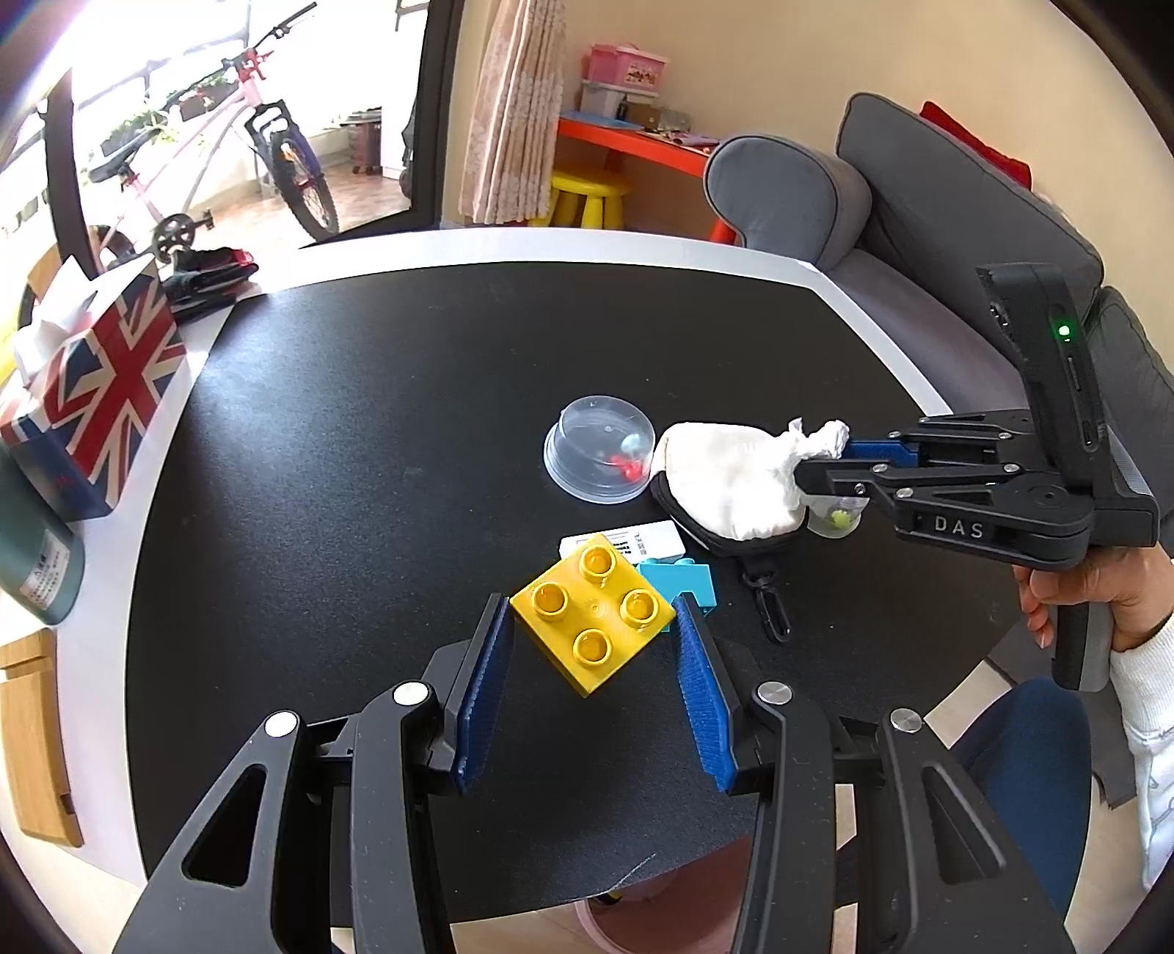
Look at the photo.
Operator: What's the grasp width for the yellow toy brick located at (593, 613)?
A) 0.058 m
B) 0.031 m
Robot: B)
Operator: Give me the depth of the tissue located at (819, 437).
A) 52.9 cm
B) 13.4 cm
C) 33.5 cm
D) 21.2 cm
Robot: D)
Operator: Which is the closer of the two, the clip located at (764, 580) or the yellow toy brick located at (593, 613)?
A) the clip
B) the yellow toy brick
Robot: B)
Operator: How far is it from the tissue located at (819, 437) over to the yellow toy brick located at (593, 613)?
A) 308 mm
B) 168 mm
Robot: B)
